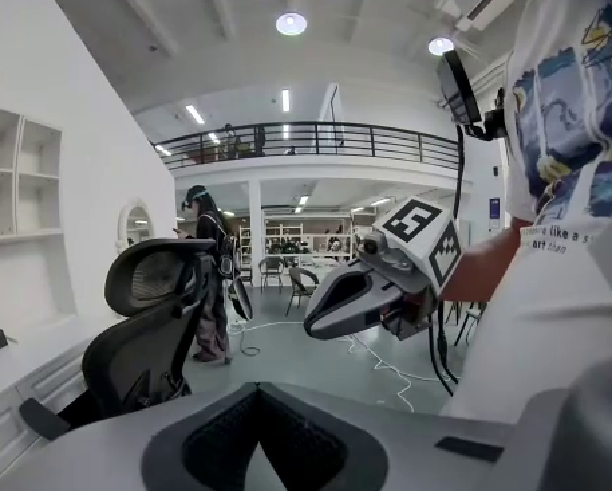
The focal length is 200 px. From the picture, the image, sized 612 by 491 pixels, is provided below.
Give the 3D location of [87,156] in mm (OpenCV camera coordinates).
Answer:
(-1551, -782, 954)

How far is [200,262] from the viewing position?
1.249 feet

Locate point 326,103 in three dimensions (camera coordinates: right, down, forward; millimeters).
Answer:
(701, -4008, 5454)

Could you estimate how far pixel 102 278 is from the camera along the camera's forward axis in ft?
3.44

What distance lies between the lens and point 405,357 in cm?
165.1

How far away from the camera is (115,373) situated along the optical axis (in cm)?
21.7

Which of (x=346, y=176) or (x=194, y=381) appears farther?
(x=346, y=176)

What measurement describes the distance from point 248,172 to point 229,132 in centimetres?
127.4

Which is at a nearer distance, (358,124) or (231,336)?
(231,336)

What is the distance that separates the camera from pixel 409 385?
126.6 centimetres

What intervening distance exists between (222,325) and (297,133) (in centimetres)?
417.1

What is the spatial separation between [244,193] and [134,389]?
4831mm

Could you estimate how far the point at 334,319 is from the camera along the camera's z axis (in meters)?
0.19

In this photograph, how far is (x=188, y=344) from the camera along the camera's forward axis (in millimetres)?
597

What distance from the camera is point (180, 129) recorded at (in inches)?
196.71

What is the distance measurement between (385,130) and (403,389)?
483.2 cm

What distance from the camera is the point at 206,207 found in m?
1.54

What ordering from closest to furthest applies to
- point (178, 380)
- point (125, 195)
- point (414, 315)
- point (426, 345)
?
1. point (414, 315)
2. point (178, 380)
3. point (125, 195)
4. point (426, 345)

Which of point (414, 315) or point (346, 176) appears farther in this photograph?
point (346, 176)

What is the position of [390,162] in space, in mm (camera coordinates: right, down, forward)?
(1727, -1682, 4097)

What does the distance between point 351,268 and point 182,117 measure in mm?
6806

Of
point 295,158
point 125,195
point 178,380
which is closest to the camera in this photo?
point 178,380

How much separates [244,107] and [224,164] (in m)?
2.63
